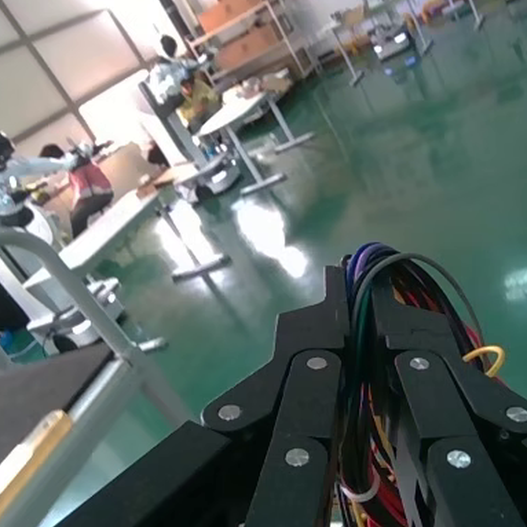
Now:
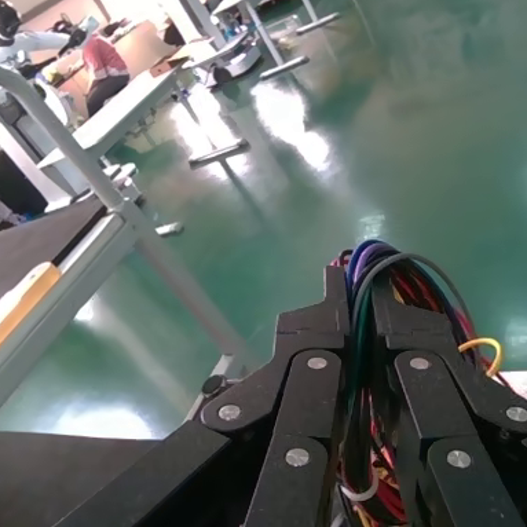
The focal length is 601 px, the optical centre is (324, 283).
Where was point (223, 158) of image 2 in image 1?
[206, 273]
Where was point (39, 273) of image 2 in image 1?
[51, 421]
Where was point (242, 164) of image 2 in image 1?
[225, 279]
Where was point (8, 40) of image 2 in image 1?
[1, 167]
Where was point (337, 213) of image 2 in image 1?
hidden
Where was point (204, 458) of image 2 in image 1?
on the gripper
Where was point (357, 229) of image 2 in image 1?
hidden
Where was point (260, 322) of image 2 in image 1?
hidden
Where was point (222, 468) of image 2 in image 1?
on the gripper
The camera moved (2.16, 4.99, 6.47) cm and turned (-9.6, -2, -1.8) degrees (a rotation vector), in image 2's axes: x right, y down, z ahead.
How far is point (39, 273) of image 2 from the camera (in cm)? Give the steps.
In image 1: (51, 421)
Lens distortion: small
Without the rotation = (51, 421) rotated by (9.6, 2, 1.8) degrees = (79, 309)
Shift in x = 79 - 39 = 40 px
Pixels from centre = 79 - 324 = -245 px
Depth = (focal length * move right - pixels from centre * move ahead) / shift = (601 * 2.16 - (-245) * 6.47) / 40 = (1298.16 - (-1585.15)) / 40 = 2883.31 / 40 = 72.1 cm
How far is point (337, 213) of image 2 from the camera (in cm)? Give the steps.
In image 1: hidden, so can't triangulate
Depth: about 299.1 cm
